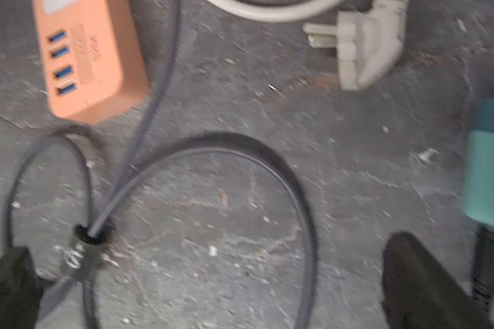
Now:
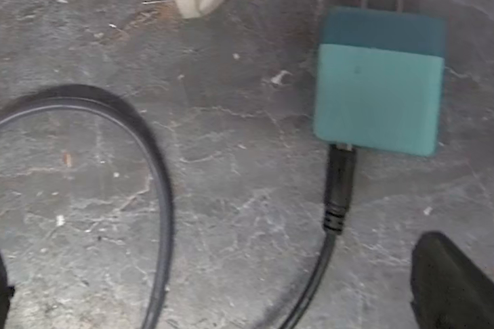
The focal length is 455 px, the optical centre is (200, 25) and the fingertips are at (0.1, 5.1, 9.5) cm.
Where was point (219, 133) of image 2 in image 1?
[365, 197]
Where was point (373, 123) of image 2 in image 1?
out of view
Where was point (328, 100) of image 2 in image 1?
[480, 184]
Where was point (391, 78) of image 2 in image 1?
out of view
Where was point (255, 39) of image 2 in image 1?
[405, 116]
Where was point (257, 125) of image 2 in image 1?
[403, 196]
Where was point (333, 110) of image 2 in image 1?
[485, 194]
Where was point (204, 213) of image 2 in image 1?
[346, 270]
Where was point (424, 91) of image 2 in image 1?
out of view
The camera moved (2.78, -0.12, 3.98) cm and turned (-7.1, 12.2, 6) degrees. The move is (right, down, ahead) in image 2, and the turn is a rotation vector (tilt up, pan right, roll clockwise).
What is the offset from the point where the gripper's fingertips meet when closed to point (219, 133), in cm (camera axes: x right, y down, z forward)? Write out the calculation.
Match in image 1: (365, 197)
Lens distortion: small
With the camera's turn undone = (365, 197) rotated by (7.1, -12.2, -6) degrees = (271, 116)
Shift in x = 271 − 219 = 52 px
Pixels from centre = 271 − 200 = 71 px
Depth = (focal length × move right − pixels from centre × move ahead) / shift = (455 × 2.78 − 71 × 3.98) / 52 = (1264.9 − 282.58) / 52 = 982.32 / 52 = 18.9 cm
Right of the camera ≈ 0.8 cm
Down from the camera ≈ 4.2 cm
From the fingertips = (right, down, depth) − fingertips = (0.8, 4.2, 18.9) − (0.1, 5.1, 9.5) = (0.7, -0.9, 9.4) cm
Would closing now pinch that exact spot? no
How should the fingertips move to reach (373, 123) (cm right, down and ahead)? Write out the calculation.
Match in image 1: out of view, so can't triangulate
Depth ≈ 15.8 cm
Right of the camera ≈ 6.0 cm
Down from the camera ≈ 3.2 cm
From the fingertips = (right, down, depth) − fingertips = (6.0, 3.2, 15.8) − (0.1, 5.1, 9.5) = (5.9, -1.9, 6.3) cm
Would closing now pinch that exact spot? no
